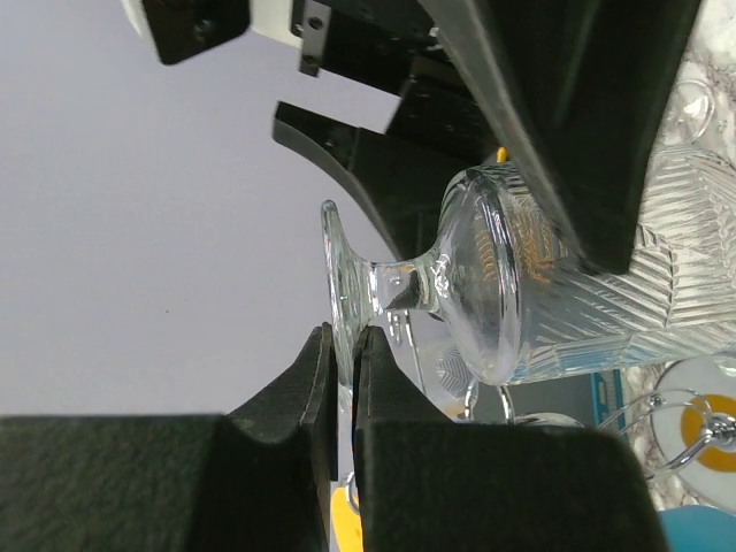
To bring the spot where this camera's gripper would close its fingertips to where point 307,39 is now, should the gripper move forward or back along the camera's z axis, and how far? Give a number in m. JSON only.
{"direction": "forward", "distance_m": 0.025}

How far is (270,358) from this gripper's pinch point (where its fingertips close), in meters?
0.55

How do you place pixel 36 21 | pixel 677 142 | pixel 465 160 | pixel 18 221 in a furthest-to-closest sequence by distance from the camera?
pixel 36 21, pixel 18 221, pixel 677 142, pixel 465 160

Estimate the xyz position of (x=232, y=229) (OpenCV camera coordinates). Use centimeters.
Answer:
(-21.2, -8.0, 68.6)

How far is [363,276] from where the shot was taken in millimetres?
130

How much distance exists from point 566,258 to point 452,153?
4.41 inches

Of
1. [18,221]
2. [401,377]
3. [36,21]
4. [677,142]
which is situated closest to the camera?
[401,377]

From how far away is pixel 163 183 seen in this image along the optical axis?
0.66 metres

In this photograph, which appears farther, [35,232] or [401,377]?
[35,232]

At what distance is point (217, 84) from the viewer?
28.36 inches

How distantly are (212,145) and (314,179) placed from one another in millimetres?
167

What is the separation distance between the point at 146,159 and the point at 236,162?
12.8 cm

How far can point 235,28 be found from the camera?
0.574 feet

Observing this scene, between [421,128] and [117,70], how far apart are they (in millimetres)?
667

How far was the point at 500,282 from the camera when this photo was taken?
0.11 meters

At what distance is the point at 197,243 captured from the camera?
2.174ft

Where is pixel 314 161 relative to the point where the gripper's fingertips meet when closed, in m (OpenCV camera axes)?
(-0.020, -0.074, 0.058)

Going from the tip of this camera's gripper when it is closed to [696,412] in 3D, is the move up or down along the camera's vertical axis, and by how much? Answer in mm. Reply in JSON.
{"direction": "down", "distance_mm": 107}

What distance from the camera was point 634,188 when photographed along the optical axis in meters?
0.11

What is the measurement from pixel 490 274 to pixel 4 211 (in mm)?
700

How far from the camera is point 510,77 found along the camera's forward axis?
10.3cm

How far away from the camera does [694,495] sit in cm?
43.7

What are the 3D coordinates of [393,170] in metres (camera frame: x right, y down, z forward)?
(0.010, -0.050, 0.201)

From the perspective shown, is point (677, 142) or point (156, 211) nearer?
point (677, 142)

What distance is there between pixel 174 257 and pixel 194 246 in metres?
0.03

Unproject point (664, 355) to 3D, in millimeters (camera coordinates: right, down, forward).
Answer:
(77, 20, 118)

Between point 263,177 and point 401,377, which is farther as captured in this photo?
point 263,177
